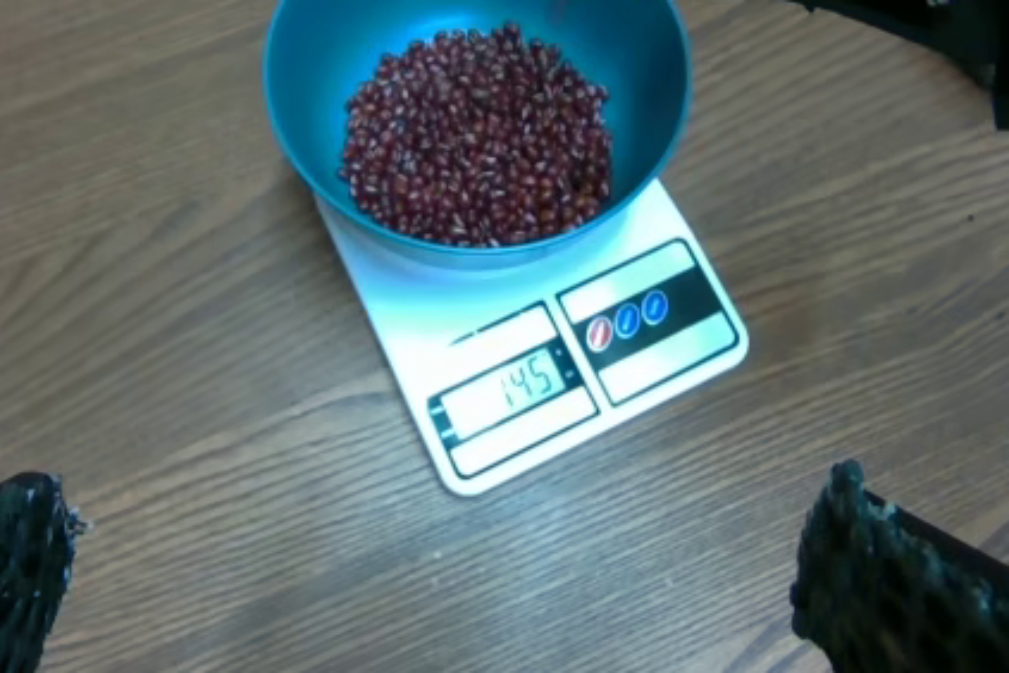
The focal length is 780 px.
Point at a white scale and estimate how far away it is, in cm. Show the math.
Pixel: (542, 349)
Edge pixels: (386, 353), (680, 215)
Size in pixels = sqrt((680 - 386)**2 + (353 - 215)**2) = 325 px
True size ~ 15.1 cm
Depth = focal length * true size / size in pixels = 780 * 15.1 / 325 = 36.2 cm
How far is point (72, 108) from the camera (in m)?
0.416
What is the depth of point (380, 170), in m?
0.344
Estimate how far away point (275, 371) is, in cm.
36.0
